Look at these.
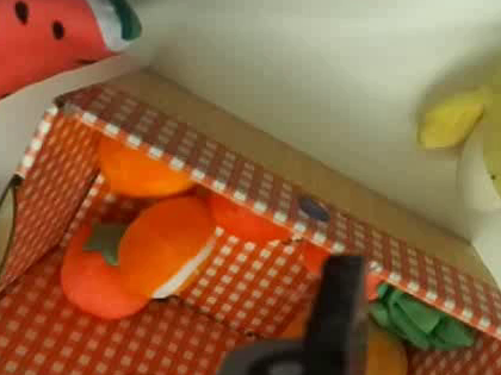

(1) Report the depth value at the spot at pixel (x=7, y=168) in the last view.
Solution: Around 55.4 cm
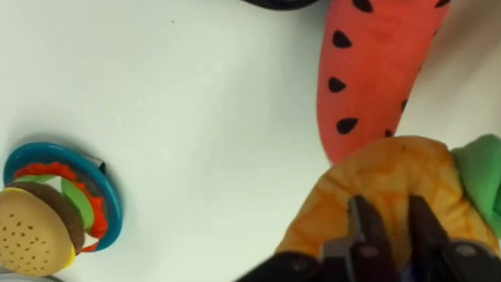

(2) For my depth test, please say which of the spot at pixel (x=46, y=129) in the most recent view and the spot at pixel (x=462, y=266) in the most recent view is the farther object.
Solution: The spot at pixel (x=46, y=129) in the most recent view
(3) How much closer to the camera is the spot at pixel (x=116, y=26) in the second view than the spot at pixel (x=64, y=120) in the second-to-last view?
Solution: 10.2 cm
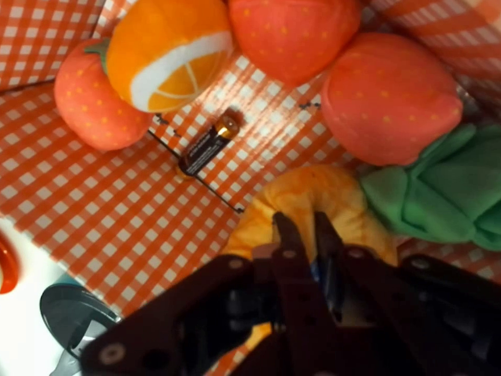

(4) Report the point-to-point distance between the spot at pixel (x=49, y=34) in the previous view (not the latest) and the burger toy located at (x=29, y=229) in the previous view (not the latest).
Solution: Around 13.0 cm
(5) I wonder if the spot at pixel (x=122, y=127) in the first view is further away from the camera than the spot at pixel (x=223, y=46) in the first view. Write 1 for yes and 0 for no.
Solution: 0
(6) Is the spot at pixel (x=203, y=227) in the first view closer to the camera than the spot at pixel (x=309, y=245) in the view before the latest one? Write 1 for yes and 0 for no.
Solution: 0
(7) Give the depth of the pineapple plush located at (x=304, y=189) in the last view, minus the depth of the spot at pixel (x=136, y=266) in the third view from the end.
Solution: -31.3 cm
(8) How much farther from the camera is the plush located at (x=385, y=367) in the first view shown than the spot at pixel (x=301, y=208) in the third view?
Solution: 33.7 cm
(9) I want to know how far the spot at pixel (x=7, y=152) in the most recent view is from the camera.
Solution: Around 18.8 cm
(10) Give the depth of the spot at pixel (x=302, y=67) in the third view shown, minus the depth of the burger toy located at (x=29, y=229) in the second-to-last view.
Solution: -18.3 cm
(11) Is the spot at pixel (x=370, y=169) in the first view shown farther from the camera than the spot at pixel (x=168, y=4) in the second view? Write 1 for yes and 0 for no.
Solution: 1
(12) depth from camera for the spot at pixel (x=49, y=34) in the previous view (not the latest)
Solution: Around 33.9 cm
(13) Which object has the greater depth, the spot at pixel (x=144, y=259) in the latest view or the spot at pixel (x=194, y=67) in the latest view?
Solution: The spot at pixel (x=144, y=259) in the latest view
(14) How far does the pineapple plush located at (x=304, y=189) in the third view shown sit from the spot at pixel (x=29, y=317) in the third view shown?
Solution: Around 37.2 cm
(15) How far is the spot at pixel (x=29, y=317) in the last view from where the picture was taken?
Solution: Around 39.7 cm
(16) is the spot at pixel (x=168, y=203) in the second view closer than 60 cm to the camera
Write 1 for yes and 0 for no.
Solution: 1
